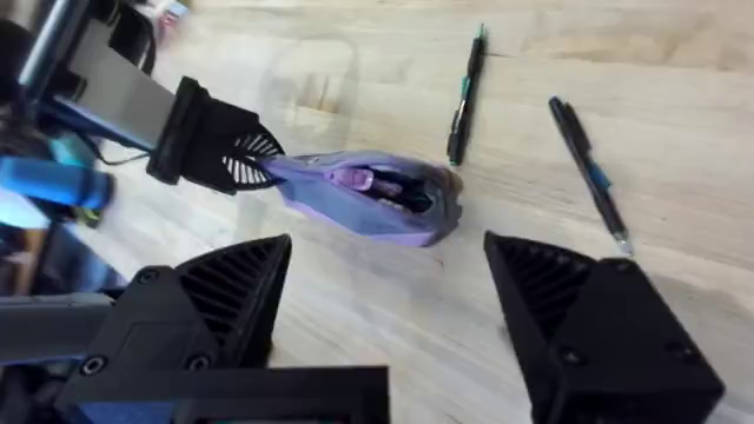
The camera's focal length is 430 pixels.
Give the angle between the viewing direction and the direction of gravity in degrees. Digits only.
37

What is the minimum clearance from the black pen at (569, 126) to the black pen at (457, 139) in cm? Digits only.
7.7

